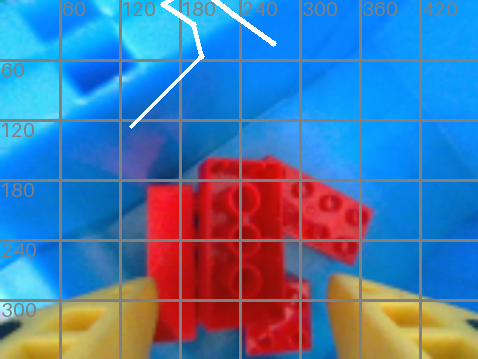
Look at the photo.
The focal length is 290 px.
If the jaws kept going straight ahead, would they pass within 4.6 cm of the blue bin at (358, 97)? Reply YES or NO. NO
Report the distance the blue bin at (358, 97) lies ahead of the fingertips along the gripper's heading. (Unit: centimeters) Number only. 11.4
